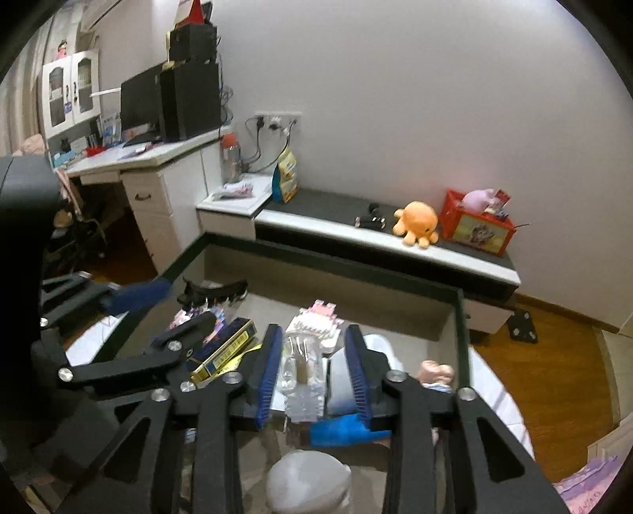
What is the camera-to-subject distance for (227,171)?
3.555 feet

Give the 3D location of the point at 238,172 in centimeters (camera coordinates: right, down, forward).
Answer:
(-36.2, -49.0, 110.9)

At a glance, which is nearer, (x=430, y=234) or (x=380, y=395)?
(x=380, y=395)

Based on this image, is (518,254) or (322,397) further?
(518,254)

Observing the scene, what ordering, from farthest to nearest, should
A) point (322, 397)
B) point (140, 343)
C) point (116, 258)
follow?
point (116, 258) → point (140, 343) → point (322, 397)

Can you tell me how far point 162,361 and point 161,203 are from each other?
94.2cm

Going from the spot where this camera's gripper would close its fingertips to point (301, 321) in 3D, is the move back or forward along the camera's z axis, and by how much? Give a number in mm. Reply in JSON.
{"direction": "forward", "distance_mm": 69}

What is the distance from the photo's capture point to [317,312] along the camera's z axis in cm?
21.3

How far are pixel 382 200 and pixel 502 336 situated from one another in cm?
98.8

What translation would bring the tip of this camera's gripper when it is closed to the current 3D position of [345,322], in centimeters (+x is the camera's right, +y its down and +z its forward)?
(3.2, 1.4, 10.6)

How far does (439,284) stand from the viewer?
0.209 meters

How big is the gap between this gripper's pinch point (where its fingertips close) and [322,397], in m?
0.048

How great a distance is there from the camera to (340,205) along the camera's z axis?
1.054 metres

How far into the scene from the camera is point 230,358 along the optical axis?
190 mm

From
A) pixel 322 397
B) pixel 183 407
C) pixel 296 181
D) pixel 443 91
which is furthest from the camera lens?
pixel 296 181

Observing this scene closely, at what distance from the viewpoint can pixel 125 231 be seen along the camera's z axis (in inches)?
61.27

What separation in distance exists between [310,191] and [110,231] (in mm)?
1774

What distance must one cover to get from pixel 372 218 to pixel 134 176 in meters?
0.998

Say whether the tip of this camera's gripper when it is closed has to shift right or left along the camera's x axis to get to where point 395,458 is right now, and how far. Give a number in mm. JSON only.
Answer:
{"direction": "right", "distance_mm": 20}

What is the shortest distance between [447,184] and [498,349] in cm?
86.6

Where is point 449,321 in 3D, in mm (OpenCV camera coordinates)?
(132, 48, 203)

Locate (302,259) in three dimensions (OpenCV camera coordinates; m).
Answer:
(-0.009, -0.011, 0.235)

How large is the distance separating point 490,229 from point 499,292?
26.7 cm

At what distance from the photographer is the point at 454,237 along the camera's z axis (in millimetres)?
890

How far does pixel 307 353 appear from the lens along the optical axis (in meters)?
0.156

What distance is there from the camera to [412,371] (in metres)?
0.196

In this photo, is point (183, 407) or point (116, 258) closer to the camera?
point (183, 407)
